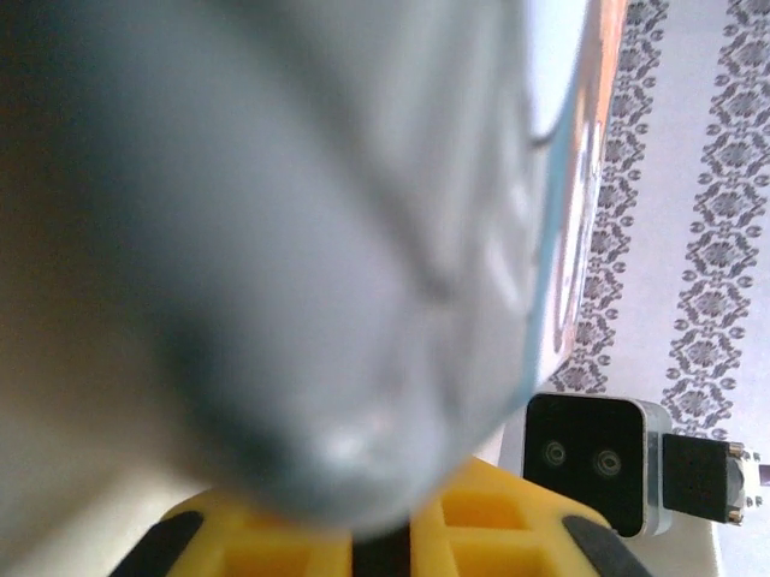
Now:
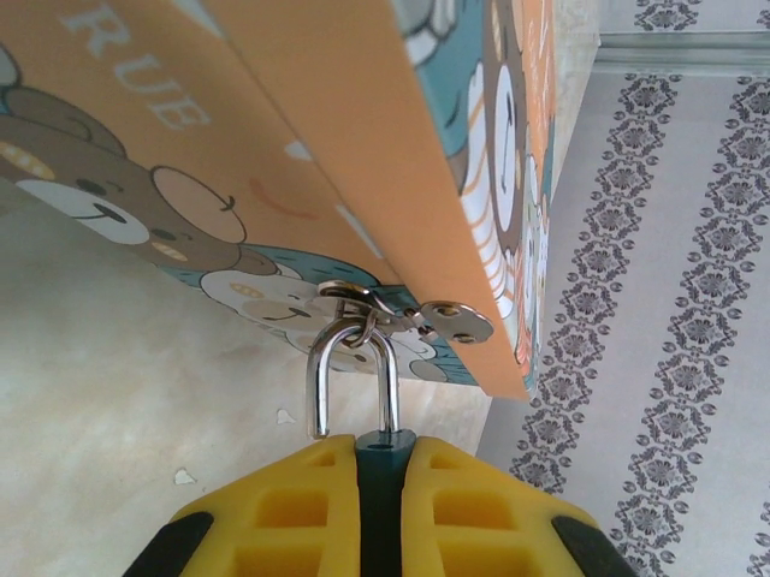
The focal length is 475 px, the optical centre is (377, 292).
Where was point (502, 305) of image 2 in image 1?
moved
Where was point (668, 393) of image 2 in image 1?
[693, 322]
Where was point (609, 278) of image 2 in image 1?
[618, 213]
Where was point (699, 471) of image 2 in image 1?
[734, 396]
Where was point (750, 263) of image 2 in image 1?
[764, 177]
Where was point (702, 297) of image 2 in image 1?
[717, 219]
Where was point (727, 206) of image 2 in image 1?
[734, 119]
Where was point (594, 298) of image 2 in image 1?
[606, 236]
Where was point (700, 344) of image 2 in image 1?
[721, 268]
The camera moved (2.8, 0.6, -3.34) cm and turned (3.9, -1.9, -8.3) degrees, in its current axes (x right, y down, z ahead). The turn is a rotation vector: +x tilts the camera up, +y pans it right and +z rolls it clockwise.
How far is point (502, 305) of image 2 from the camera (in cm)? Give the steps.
Match in image 1: it moved, so can't triangulate
Depth ≈ 8.2 cm
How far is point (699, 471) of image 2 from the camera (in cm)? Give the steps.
Match in image 1: (734, 396)
Lens distortion: small
Without the rotation = (734, 396) rotated by (-3.9, 1.9, 8.3) degrees = (745, 488)
Parallax in x = 745 - 699 = 46 px
Pixels from centre = 745 - 377 = 368 px
Depth = (focal length · move right - pixels from centre · move ahead) / parallax = (475 · 2.8 - 368 · (-3.34)) / 46 = (1330 - (-1229.12)) / 46 = 2559.12 / 46 = 55.6 cm
